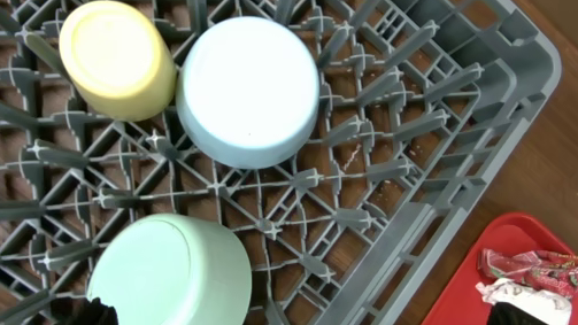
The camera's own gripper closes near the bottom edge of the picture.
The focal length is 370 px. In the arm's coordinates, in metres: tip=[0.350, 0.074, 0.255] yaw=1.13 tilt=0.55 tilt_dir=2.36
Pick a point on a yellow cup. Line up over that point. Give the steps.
Yellow cup: pixel (115, 55)
Going straight down, the gripper lands at: (249, 250)
Gap right in the picture ≈ -0.084 m
Gap up in the picture ≈ 0.122 m
Picture right, in the arm's axes = (cos(yaw), sin(yaw)) = (cos(1.13), sin(1.13)) = (0.427, 0.904)
Picture up, in the arm's axes = (-sin(yaw), cos(yaw)) = (-0.904, 0.427)
Move = gap right · picture right + gap up · picture up = -0.084 · (0.427, 0.904) + 0.122 · (-0.904, 0.427) = (-0.146, -0.024) m
New position = tip + move = (0.350, 0.074) + (-0.146, -0.024) = (0.204, 0.050) m
Distance to move = √((-0.146)² + (-0.024)²) = 0.148 m
Lined up to begin with (within 0.02 m)? 0.148 ≥ 0.02, so no
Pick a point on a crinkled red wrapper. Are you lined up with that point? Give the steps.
Crinkled red wrapper: pixel (542, 270)
Going straight down, the gripper lands at: (249, 250)
Gap right in the picture ≈ 0.323 m
Gap up in the picture ≈ -0.032 m
Picture right, in the arm's axes = (cos(yaw), sin(yaw)) = (cos(1.13), sin(1.13)) = (0.427, 0.904)
Picture up, in the arm's axes = (-sin(yaw), cos(yaw)) = (-0.904, 0.427)
Move = gap right · picture right + gap up · picture up = 0.323 · (0.427, 0.904) + (-0.032) · (-0.904, 0.427) = (0.167, 0.278) m
New position = tip + move = (0.350, 0.074) + (0.167, 0.278) = (0.517, 0.352) m
Distance to move = √(0.167² + 0.278²) = 0.324 m
Lined up (within 0.02 m)? 0.324 ≥ 0.02, so no
